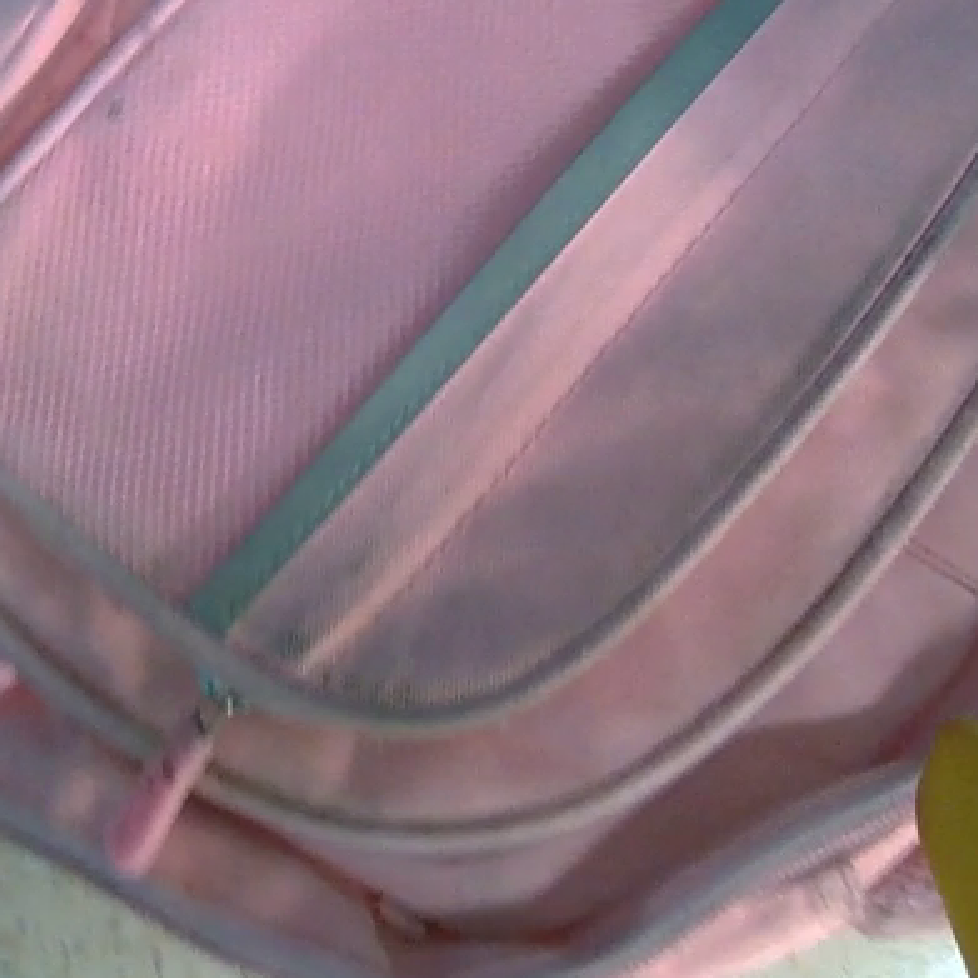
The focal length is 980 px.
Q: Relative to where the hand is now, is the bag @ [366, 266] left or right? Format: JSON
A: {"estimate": "left"}
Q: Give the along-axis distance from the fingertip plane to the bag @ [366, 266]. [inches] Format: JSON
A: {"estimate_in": 4.3}
